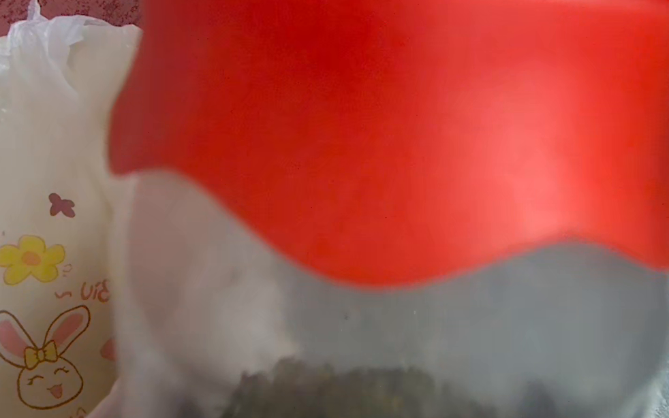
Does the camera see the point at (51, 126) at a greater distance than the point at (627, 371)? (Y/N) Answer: Y.
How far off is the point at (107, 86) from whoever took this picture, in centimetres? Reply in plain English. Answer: 25.9 centimeters.
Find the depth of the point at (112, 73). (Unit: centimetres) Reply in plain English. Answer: That's 25.4 centimeters.
